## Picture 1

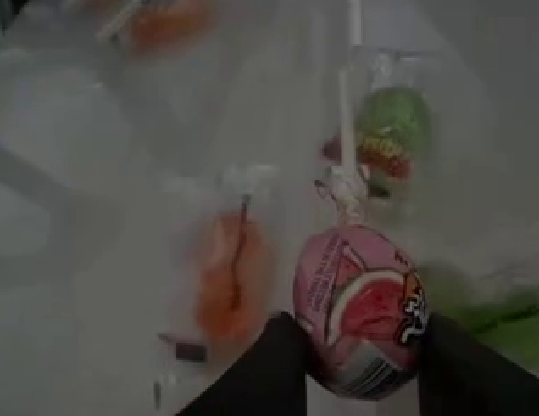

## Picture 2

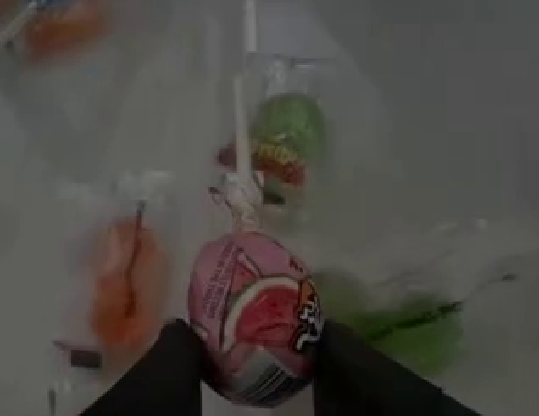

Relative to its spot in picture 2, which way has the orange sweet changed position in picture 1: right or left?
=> right
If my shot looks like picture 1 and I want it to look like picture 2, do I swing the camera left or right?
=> right
